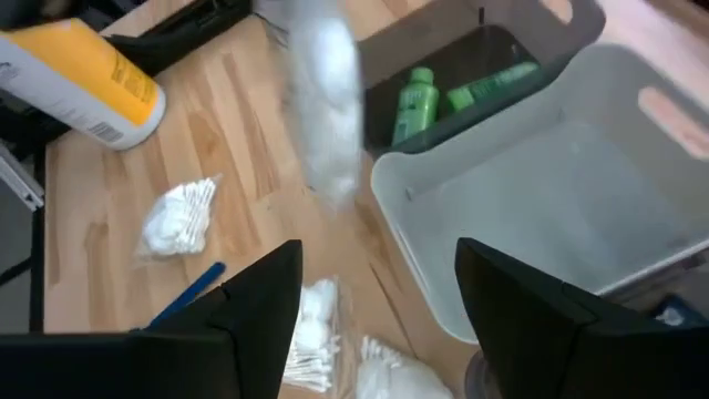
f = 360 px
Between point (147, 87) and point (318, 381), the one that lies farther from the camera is point (147, 87).
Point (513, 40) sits 0.354 m from the camera.
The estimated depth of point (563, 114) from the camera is 0.298 m.
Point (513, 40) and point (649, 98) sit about 0.152 m from each other.
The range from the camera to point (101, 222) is 0.436 m.
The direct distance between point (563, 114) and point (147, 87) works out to 0.470 m.
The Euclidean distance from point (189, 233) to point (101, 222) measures 0.160 m.
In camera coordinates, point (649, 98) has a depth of 0.237 m.
